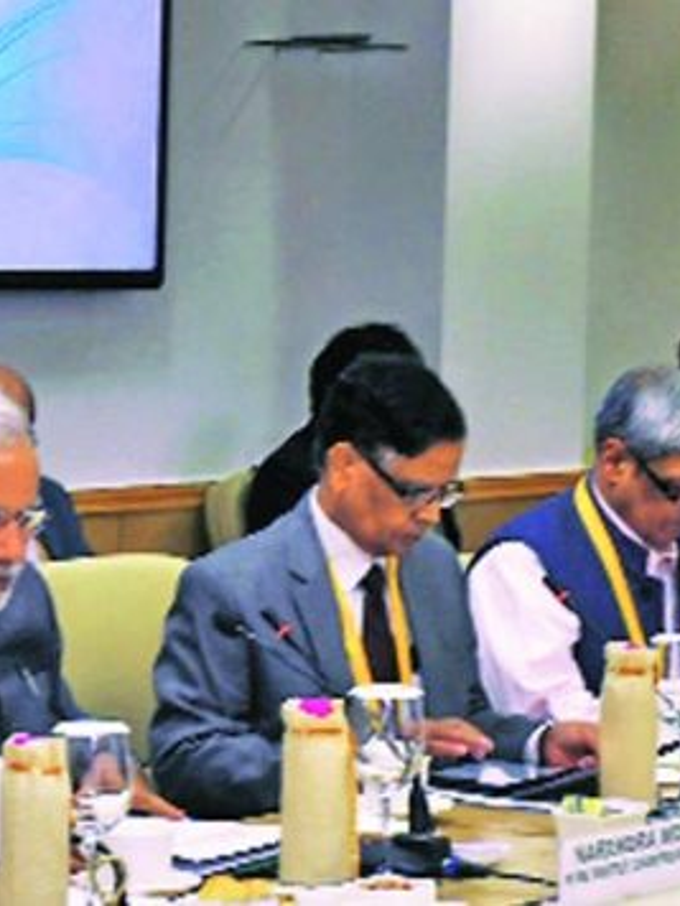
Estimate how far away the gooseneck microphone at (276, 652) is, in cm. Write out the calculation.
Opposite edges: (229, 610), (327, 695)
Actual span across the view ≈ 18.1 cm
Span in the image = √((327 - 229)² + (695 - 610)²) = 130 px
Focal length ≈ 3200 px
Distance from the camera = focal length × actual span / span in the image = 3200 × 18.1 / 130 = 445.5 cm
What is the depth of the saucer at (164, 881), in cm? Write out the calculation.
Opposite edges: (127, 882), (201, 881)
Actual span across the view ≈ 8.1 cm
Span in the image = √((201 - 127)² + (882 - 881)²) = 74 px
Distance from the camera = focal length × actual span / span in the image = 3200 × 8.1 / 74 = 350.3 cm
